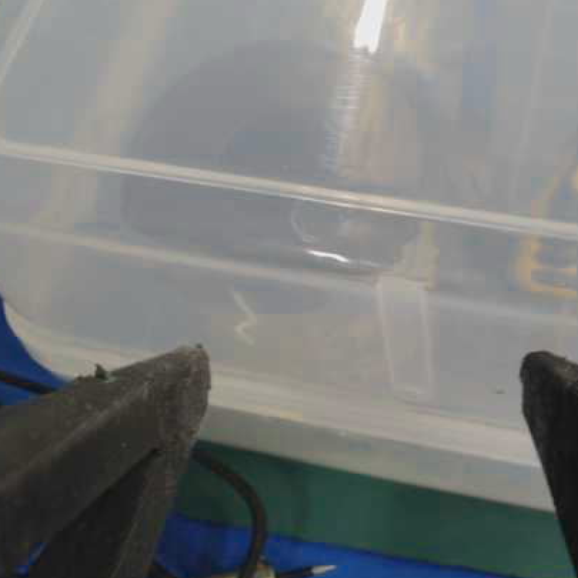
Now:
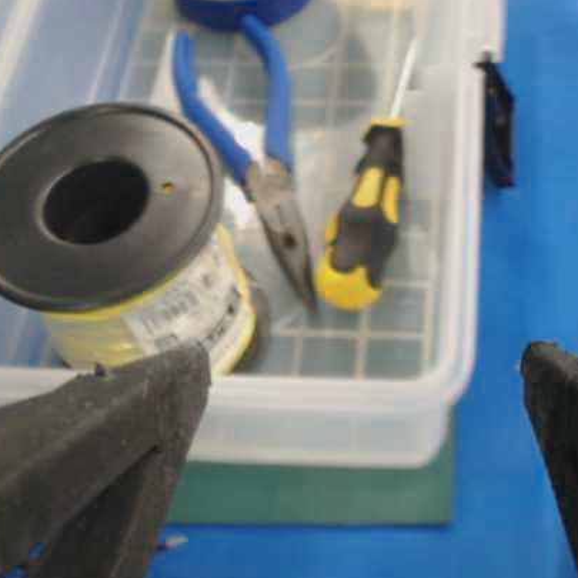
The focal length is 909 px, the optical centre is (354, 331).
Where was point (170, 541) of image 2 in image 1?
[316, 568]
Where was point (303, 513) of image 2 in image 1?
[472, 554]
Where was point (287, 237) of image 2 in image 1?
hidden
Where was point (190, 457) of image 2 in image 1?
[345, 467]
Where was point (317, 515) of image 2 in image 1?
[489, 560]
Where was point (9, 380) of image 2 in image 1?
hidden
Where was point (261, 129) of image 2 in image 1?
[455, 77]
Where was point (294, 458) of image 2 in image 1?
[469, 488]
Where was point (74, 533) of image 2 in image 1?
on the gripper
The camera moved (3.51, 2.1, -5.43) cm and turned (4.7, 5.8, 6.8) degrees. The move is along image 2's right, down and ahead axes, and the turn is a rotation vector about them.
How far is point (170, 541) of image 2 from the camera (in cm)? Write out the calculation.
Same point in image 1: (316, 568)
Lens distortion: small
Without the rotation = (316, 568) rotated by (-4.7, -5.8, -6.8) degrees = (255, 660)
Shift in y = 660 - 541 = 119 px
Pixels from centre = 660 - 331 = 329 px
Depth = (focal length × move down - pixels from centre × move ahead) / shift = (909 × 2.1 - 329 × (-5.43)) / 119 = (1908.9 - (-1786.47)) / 119 = 3695.37 / 119 = 31.1 cm
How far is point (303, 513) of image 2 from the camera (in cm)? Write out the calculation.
Same point in image 1: (472, 554)
Lens distortion: small
Without the rotation = (472, 554) rotated by (-4.7, -5.8, -6.8) degrees = (411, 622)
Shift in y = 622 - 513 = 109 px
Pixels from centre = 622 - 331 = 291 px
Depth = (focal length × move down - pixels from centre × move ahead) / shift = (909 × 2.1 - 291 × (-5.43)) / 109 = (1908.9 - (-1580.13)) / 109 = 3489.03 / 109 = 32.0 cm
